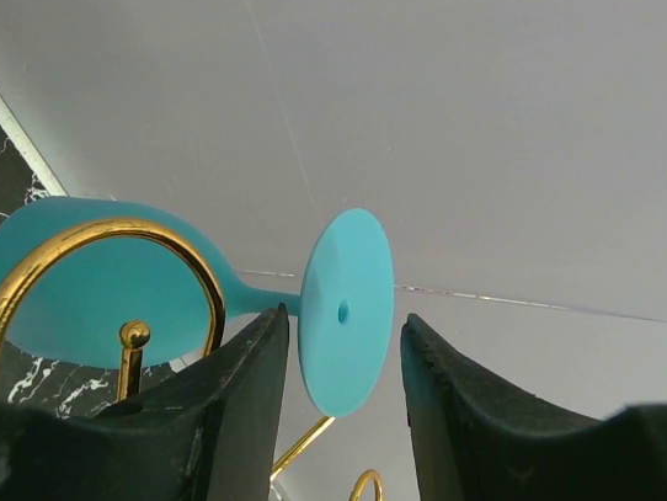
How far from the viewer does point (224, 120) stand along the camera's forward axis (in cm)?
35.2

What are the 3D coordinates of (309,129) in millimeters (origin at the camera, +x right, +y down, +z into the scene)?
(-16, -82, 333)

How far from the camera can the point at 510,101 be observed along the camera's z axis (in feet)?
0.891

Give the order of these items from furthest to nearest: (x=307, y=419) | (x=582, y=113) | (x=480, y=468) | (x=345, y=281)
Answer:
1. (x=307, y=419)
2. (x=582, y=113)
3. (x=345, y=281)
4. (x=480, y=468)

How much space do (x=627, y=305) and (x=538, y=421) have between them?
0.324m

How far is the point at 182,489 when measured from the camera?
64 millimetres

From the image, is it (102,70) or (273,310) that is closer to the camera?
(273,310)

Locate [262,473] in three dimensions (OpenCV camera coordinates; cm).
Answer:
(-1.8, 5.6, 12.1)

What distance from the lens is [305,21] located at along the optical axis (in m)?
0.282

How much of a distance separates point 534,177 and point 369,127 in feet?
0.358

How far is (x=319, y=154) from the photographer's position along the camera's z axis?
1.127 ft

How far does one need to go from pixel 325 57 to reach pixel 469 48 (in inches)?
3.35

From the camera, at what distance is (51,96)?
38.7 cm

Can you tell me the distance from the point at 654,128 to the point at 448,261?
0.527ft

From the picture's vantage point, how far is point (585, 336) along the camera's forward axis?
36.8 cm

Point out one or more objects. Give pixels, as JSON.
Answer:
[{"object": "bowl", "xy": [99, 296]}]

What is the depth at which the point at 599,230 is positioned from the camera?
30.5 centimetres

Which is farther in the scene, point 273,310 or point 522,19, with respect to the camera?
point 522,19
